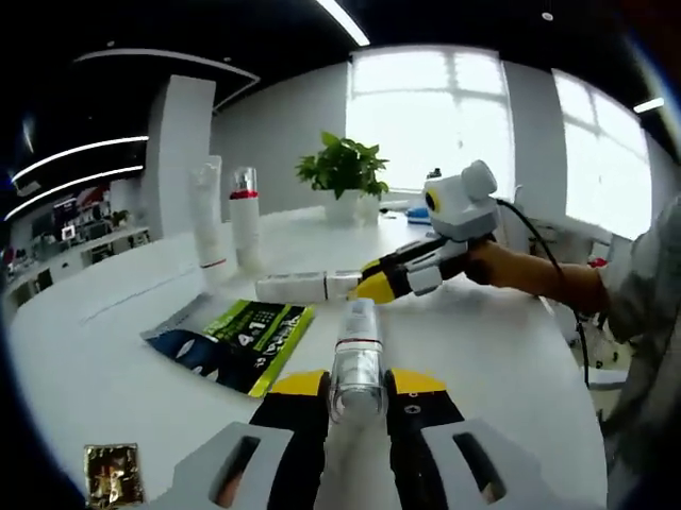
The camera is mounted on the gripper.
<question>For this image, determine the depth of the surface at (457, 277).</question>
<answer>30.9 cm</answer>
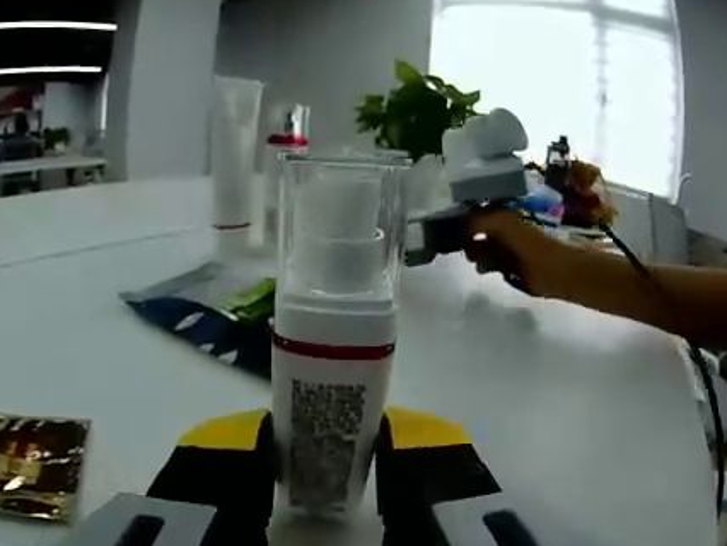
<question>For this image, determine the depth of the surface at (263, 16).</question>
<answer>259.2 cm</answer>
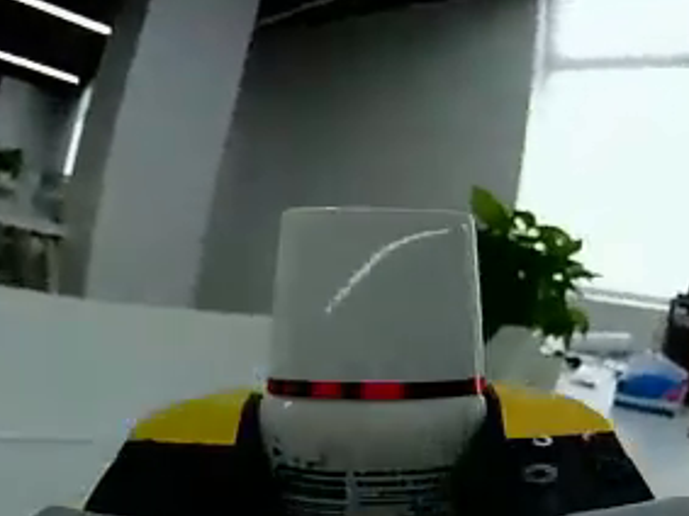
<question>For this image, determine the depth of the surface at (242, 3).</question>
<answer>288.0 cm</answer>
